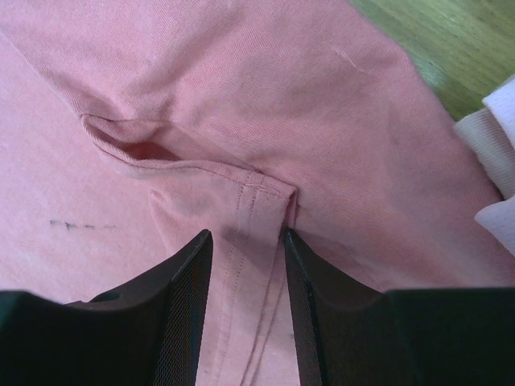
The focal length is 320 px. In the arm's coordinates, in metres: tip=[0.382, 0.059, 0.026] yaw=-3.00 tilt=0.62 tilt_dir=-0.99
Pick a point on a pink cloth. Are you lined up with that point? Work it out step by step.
Pink cloth: at (265, 116)
Spot straight below the gripper: (248, 234)
Offset right in the picture ≈ 0.009 m
Offset up in the picture ≈ 0.055 m
Picture right, in the arm's axes = (cos(yaw), sin(yaw)) = (cos(-3.00), sin(-3.00)) = (-0.990, -0.141)
Picture up, in the arm's axes = (-sin(yaw), cos(yaw)) = (0.141, -0.990)
Move = offset right × picture right + offset up × picture up = 0.009 × (-0.990, -0.141) + 0.055 × (0.141, -0.990) = (-0.001, -0.056) m
Goal = tip + move = (0.382, 0.059) + (-0.001, -0.056) = (0.381, 0.003) m
Length of the move = √((-0.001)² + (-0.056)²) = 0.056 m
Lined up (within 0.02 m)? 0.056 ≥ 0.02, so no
